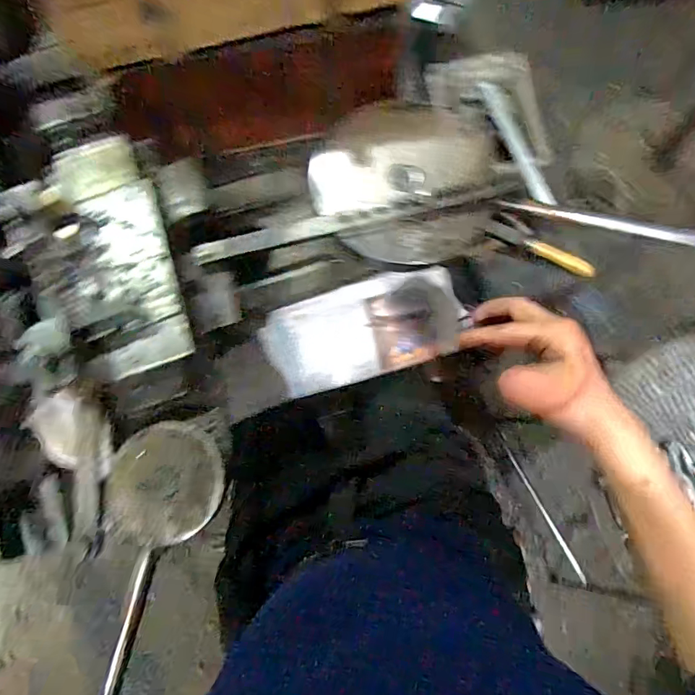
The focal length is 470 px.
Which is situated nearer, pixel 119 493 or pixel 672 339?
pixel 119 493

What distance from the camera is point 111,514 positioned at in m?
0.398

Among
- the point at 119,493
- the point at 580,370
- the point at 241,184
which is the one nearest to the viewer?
the point at 580,370

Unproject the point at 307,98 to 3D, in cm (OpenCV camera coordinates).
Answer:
(-4.8, -30.6, 59.0)

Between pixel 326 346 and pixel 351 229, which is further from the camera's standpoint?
pixel 326 346

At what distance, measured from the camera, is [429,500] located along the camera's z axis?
21.42 inches

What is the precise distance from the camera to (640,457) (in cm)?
31.9

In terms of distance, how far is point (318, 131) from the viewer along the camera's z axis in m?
0.612

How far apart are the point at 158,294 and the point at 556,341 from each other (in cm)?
32.9

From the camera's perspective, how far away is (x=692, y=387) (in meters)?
0.620

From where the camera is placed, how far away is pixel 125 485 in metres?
0.401

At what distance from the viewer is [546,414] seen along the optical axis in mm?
315

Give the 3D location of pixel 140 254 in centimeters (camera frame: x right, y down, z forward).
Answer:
(-18.4, -8.2, 42.7)

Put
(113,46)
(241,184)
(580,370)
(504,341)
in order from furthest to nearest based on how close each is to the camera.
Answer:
(241,184)
(113,46)
(504,341)
(580,370)

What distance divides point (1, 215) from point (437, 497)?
1.655 feet

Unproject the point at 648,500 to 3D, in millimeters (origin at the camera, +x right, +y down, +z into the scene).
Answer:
(208, 106, 313)

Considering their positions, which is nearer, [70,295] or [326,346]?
[70,295]

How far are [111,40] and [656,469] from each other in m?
0.596

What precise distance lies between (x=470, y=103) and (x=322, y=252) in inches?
13.42

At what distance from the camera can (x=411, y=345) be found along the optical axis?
594mm

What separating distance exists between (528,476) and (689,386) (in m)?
0.288

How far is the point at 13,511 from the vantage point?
58.4 cm

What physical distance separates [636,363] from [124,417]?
637 millimetres
